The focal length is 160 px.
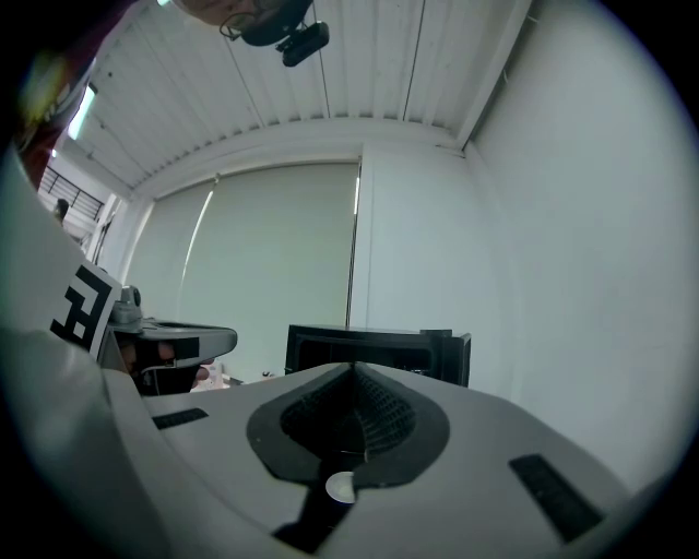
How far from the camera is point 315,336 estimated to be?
398 mm

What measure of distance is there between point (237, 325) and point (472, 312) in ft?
5.92

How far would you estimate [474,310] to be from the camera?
93.7 cm

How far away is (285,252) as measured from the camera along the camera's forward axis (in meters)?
1.32

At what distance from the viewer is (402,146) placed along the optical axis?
128.4 cm

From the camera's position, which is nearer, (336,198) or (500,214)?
(500,214)

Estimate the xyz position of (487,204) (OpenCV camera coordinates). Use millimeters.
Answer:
(1117, -627, 1067)

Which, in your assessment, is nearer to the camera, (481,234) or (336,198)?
(481,234)

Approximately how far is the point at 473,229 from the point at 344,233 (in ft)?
3.38

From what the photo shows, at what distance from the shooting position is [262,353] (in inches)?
45.67

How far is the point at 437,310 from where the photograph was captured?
95.0cm

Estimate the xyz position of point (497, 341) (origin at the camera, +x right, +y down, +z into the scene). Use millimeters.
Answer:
(998, 425, 879)

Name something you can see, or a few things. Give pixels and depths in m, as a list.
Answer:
- fridge [377,348]: 0.397 m

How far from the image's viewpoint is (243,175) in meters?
1.55

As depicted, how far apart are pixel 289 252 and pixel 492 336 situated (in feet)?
5.44

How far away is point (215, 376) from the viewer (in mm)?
1007

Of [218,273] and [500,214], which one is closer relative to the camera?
[500,214]

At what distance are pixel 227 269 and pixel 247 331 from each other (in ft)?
2.01
